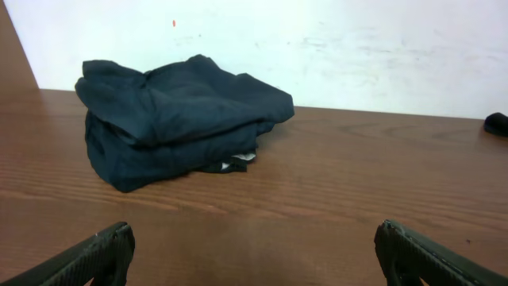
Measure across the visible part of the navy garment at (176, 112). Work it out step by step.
True size ≈ 29.2 cm
Opposite edges: (86, 130), (284, 92)
Size in the image = √((284 − 86)² + (130 − 92)²) = 202 px
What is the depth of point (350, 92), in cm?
59.6
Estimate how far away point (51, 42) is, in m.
0.568
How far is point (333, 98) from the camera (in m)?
0.606
